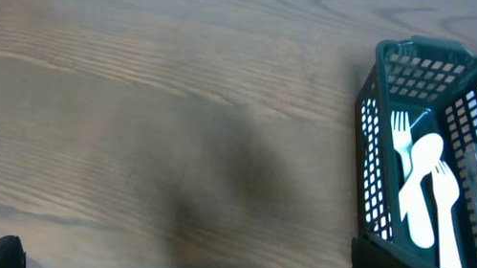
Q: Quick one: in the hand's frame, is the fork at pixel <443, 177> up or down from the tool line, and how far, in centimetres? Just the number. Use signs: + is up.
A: -11.2
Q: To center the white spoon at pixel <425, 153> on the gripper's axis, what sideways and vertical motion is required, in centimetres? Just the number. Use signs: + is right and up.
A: 25.3, -9.5
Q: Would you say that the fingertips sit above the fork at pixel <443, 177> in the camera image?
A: no
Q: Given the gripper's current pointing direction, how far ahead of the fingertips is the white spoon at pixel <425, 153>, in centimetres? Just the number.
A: 23.6
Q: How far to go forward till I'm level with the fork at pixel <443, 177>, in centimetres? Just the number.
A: 21.4
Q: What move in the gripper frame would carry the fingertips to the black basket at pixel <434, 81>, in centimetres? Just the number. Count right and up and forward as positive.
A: 27.6, -2.7, 29.0
